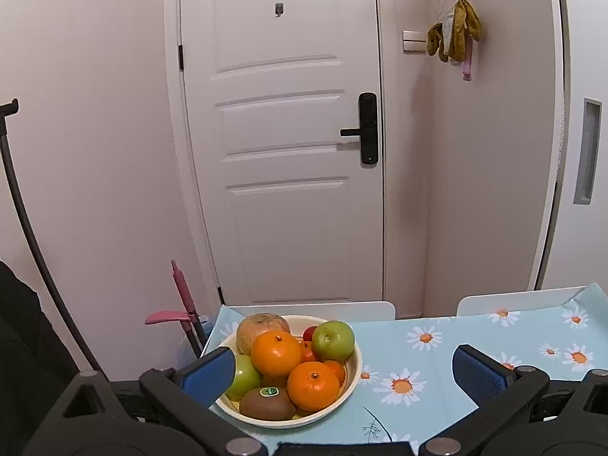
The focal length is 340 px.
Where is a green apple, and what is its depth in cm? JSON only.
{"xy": [333, 338], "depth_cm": 41.5}
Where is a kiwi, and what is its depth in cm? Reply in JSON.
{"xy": [268, 403], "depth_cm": 34.9}
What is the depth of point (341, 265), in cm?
148.0
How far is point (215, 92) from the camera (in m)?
1.110
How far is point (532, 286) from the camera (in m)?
0.606
